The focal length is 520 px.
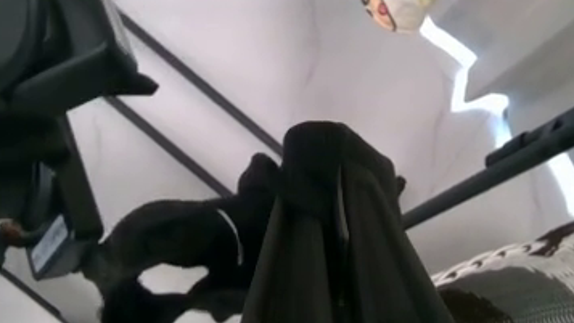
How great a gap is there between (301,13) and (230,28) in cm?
17.2

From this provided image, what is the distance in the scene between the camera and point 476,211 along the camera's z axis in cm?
113.8

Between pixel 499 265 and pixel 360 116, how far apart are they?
0.579m

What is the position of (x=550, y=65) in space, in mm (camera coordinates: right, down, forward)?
(567, -208, 1133)

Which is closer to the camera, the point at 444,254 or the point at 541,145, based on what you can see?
the point at 541,145

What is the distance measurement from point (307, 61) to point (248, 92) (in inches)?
6.22

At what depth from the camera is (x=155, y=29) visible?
40.45 inches

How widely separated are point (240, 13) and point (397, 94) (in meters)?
0.384

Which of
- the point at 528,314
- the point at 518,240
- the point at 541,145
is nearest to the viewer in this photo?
the point at 541,145

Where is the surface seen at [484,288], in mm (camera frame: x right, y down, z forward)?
(324, 208, 846)

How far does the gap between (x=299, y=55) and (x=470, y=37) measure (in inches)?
17.04

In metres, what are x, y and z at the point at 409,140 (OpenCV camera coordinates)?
(0.263, -0.045, 1.135)

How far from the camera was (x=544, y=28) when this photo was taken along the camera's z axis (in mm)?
1099

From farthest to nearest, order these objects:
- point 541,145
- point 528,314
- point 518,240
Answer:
point 518,240
point 528,314
point 541,145

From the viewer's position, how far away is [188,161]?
3.145 feet

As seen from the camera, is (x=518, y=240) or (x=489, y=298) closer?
(x=489, y=298)

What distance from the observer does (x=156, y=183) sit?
0.925m

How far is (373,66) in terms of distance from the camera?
1174 mm

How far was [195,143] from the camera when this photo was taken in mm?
975

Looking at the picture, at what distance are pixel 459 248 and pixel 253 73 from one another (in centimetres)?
56.3

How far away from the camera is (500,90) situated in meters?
1.235

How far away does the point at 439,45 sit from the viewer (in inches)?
49.46

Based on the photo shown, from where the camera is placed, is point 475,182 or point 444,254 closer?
point 475,182
